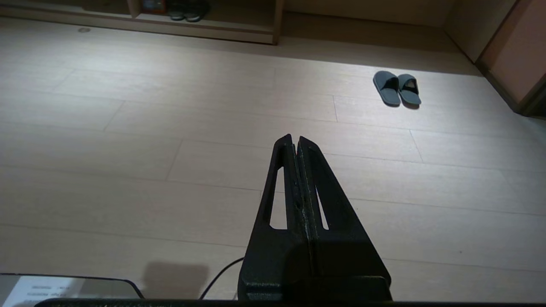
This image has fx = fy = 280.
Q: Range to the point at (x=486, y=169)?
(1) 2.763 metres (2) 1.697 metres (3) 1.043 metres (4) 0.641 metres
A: 3
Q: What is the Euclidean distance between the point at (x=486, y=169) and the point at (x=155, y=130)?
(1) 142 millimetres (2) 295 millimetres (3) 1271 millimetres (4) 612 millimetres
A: 3
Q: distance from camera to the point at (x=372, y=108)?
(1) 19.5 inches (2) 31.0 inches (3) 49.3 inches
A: 3
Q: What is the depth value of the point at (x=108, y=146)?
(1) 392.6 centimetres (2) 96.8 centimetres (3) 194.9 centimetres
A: 2
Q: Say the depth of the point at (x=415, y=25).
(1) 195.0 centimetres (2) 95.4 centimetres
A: 1
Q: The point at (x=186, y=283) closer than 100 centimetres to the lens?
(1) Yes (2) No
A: 1
